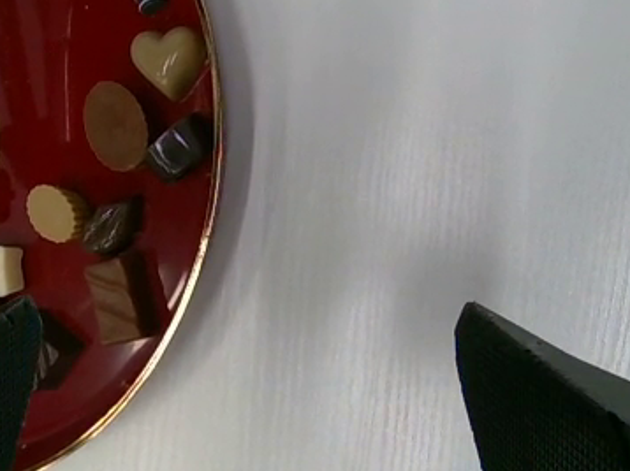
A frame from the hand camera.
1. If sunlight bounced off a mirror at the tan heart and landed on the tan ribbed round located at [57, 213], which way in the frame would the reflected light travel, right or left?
left
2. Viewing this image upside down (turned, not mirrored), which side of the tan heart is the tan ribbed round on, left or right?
right
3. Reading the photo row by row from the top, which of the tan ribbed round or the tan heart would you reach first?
the tan heart
